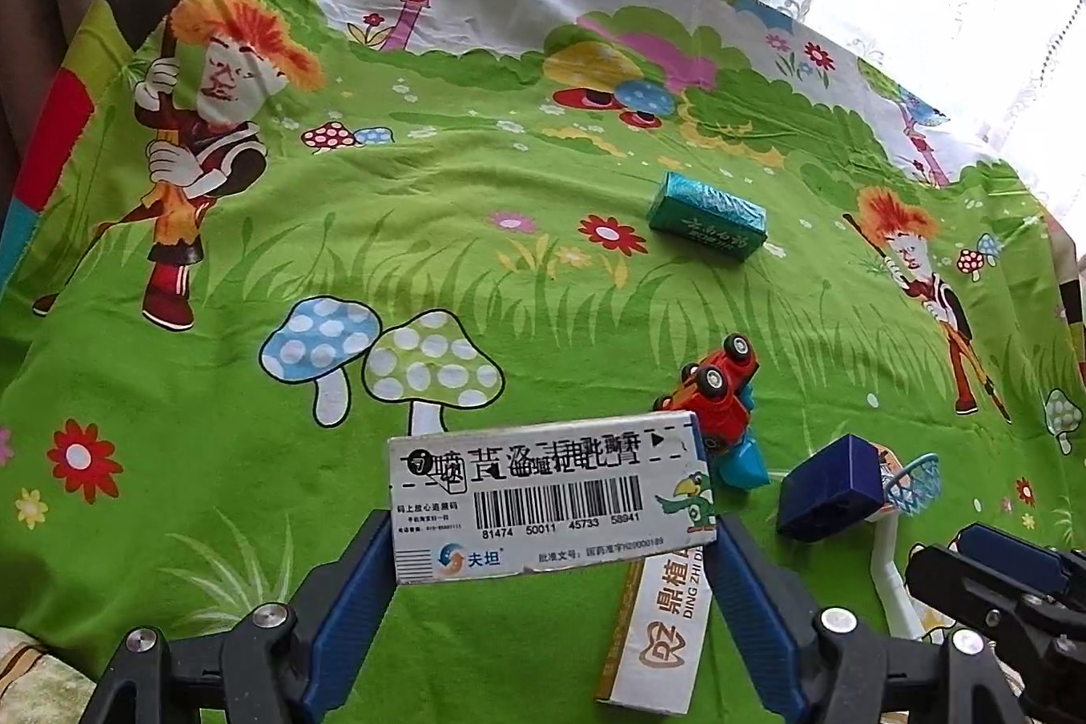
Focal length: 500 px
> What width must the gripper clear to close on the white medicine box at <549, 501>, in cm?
3.3 cm
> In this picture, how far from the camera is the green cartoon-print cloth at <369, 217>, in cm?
24.2 cm
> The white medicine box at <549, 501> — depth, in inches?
4.1 in
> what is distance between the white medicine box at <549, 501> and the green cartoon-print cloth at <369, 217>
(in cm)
20.4 cm
